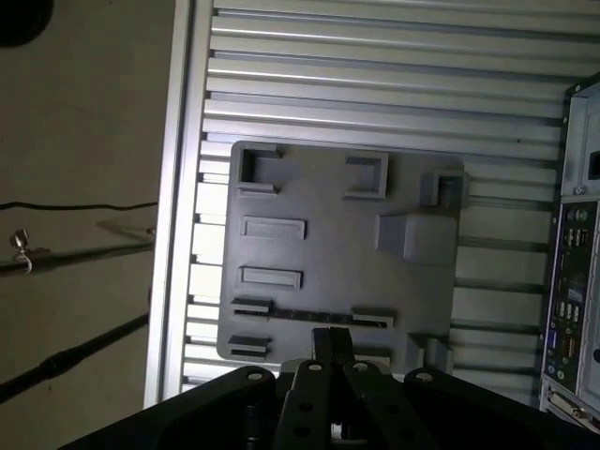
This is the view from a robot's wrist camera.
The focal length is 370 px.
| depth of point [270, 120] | 36 centimetres |
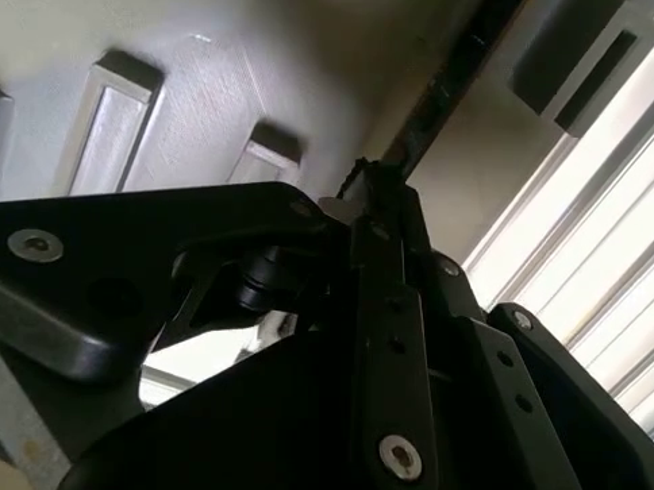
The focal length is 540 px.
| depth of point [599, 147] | 18 centimetres |
